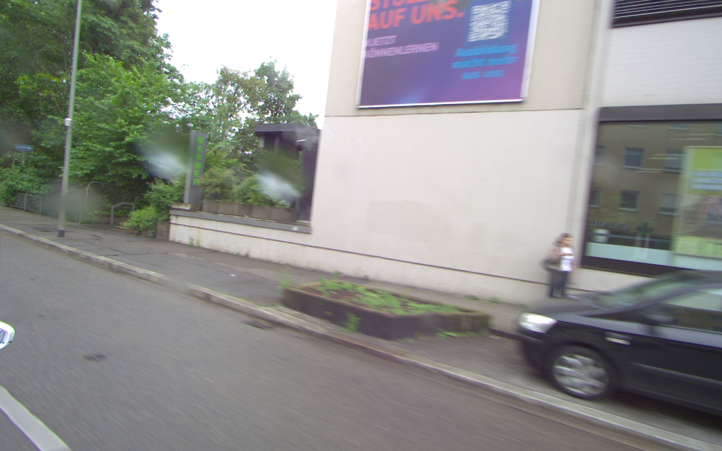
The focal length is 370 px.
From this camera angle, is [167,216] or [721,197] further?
[167,216]

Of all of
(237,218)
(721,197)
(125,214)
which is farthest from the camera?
(125,214)

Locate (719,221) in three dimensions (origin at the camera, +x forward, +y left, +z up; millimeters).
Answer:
(6602, -6344, 249)

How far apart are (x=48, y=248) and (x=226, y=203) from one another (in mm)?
4700

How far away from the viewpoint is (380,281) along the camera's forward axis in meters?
9.35

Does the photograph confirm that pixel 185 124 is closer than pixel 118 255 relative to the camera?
No

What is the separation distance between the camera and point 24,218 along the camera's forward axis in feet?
53.4

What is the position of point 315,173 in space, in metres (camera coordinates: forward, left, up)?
(11.01, 1.39, 1.76)

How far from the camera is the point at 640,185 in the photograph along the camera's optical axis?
12.0 m

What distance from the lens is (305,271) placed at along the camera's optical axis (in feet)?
33.4

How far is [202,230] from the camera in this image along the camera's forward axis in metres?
12.4

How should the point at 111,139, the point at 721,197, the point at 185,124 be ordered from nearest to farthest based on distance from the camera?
1. the point at 721,197
2. the point at 111,139
3. the point at 185,124

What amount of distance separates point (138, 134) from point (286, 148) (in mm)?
7404

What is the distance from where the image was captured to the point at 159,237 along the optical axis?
13329 mm

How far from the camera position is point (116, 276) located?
24.9 ft

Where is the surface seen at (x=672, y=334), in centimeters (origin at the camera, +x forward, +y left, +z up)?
(352, -294, -90)

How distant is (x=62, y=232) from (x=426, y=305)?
37.6 ft

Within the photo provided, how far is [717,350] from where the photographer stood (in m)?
3.36

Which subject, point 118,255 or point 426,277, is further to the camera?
point 118,255

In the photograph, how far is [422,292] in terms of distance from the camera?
8.68m

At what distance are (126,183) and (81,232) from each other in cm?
416

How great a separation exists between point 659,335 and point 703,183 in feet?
16.1

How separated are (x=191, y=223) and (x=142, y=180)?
732cm
